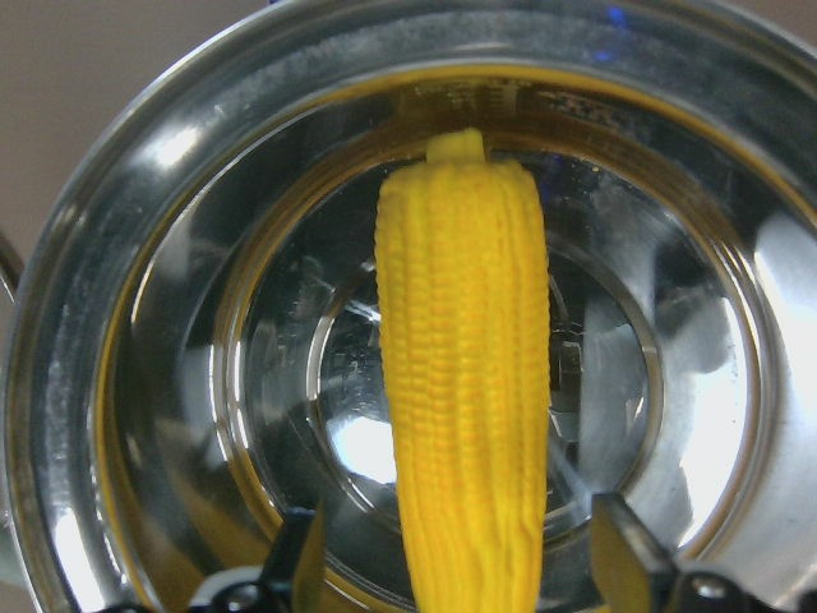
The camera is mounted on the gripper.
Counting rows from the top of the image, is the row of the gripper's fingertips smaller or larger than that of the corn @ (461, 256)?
larger
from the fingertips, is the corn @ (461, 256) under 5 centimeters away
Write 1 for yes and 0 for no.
0
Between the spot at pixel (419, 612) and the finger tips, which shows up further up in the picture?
the finger tips
